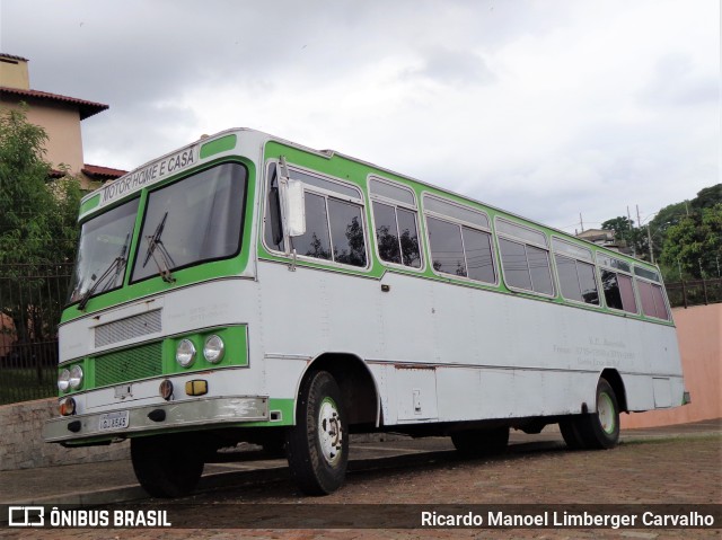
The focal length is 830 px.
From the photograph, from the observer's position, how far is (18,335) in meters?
12.6

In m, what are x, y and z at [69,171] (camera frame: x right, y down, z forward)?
(-10.96, -3.69, 31.20)

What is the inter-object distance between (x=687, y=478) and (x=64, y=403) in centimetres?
614

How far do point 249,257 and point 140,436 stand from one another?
1.96m

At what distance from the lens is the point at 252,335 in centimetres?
667

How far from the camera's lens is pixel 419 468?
426 inches

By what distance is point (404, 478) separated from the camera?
9.17 m

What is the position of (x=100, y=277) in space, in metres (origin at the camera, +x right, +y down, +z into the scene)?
(-2.47, 0.07, 7.87)

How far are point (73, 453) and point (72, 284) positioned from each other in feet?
16.2

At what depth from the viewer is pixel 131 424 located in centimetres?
685

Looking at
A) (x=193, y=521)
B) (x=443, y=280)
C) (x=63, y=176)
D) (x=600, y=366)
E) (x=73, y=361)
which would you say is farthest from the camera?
(x=63, y=176)

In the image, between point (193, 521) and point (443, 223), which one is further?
point (443, 223)

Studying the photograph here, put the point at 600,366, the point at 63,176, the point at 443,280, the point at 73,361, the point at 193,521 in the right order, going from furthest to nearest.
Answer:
the point at 63,176, the point at 600,366, the point at 443,280, the point at 73,361, the point at 193,521

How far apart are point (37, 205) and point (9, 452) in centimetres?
703

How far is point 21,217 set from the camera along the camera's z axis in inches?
664

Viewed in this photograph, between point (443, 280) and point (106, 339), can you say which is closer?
point (106, 339)

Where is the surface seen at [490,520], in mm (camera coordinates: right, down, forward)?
(915, 1775, 5883)

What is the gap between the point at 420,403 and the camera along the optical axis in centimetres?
874

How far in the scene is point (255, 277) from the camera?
22.4 ft

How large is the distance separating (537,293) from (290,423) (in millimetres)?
6237

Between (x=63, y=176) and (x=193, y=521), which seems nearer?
(x=193, y=521)

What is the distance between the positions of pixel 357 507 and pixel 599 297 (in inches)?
344

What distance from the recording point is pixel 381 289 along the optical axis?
336 inches
